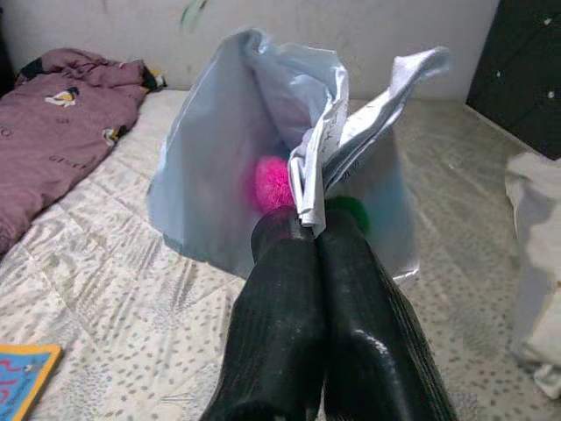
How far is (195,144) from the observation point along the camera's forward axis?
0.383 ft

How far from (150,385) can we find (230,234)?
1.342ft

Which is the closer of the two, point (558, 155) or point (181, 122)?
point (181, 122)

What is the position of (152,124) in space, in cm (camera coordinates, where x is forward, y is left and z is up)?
(110.7, 40.0, 26.9)

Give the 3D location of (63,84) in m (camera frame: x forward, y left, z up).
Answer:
(1.185, 0.726, 0.422)

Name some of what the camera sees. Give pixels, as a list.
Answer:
- crumpled white plastic bag (263,132)

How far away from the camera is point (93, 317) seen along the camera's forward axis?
0.512 metres

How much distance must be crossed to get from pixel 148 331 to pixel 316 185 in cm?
48.6

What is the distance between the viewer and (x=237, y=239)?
0.368 ft

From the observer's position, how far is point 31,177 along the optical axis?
768 mm

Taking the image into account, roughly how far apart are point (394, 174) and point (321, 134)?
0.109ft

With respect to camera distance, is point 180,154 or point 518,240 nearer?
point 180,154

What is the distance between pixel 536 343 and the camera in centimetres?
44.8

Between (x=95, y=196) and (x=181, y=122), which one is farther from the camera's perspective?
(x=95, y=196)

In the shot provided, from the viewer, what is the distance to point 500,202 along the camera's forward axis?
2.766 ft

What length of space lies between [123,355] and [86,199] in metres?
0.418

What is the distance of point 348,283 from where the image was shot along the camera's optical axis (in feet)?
0.210

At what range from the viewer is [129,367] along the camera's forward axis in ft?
1.482
